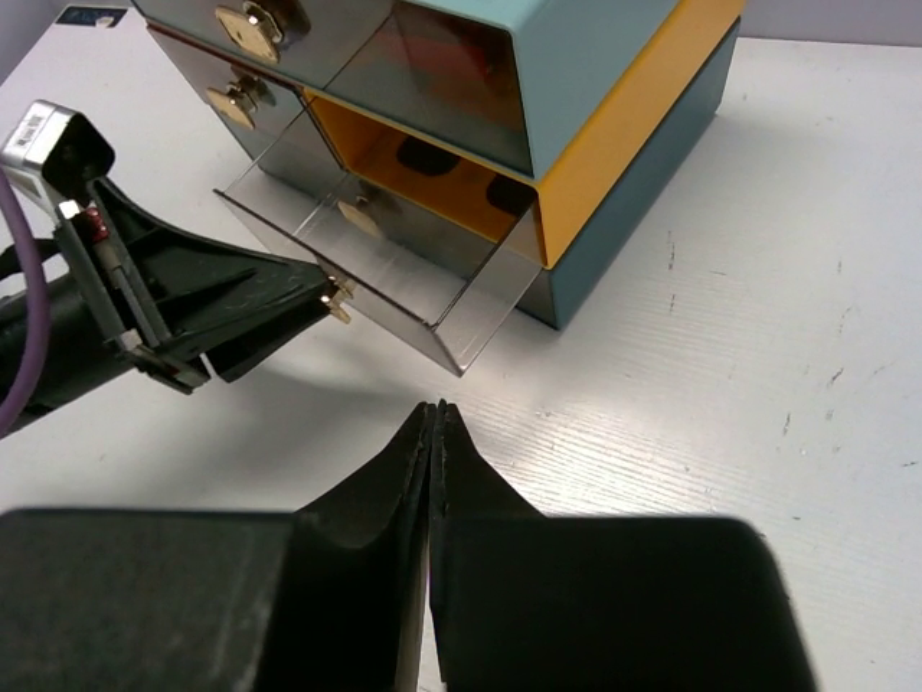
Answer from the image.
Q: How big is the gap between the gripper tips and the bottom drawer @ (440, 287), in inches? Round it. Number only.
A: 11
